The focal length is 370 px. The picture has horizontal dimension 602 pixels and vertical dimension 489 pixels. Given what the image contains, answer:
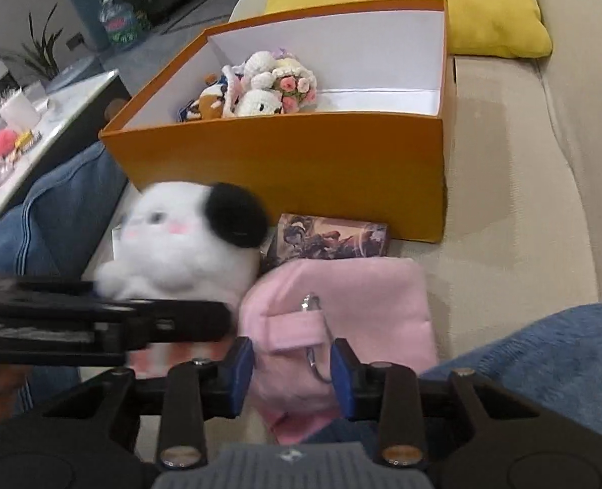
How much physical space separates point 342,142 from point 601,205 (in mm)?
268

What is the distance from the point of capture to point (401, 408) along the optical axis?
7.1cm

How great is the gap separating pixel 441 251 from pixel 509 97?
0.243 meters

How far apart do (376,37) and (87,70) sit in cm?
112.9

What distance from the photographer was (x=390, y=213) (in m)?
0.269

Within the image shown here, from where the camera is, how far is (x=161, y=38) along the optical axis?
2.080 m

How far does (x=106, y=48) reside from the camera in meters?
2.186

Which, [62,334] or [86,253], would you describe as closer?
[62,334]

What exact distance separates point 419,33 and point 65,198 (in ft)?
1.372

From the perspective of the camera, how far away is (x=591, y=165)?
292 millimetres

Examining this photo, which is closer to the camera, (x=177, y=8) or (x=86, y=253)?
(x=86, y=253)

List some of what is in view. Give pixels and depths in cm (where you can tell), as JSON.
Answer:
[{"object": "pink pouch", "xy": [350, 321]}, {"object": "orange box", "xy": [289, 160], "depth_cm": 25.4}, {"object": "side table", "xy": [57, 129], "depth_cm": 72.7}, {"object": "dark picture card box", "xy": [330, 238]}]

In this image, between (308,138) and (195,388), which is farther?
(308,138)

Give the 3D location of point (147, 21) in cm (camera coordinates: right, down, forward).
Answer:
(-111.0, -163.6, 221.1)

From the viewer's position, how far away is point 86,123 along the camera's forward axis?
77.3 cm

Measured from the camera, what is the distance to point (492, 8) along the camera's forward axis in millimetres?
366

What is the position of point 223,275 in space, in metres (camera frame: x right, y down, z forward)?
(-0.034, 0.013, 0.160)

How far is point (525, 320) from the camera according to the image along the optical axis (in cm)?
23.0
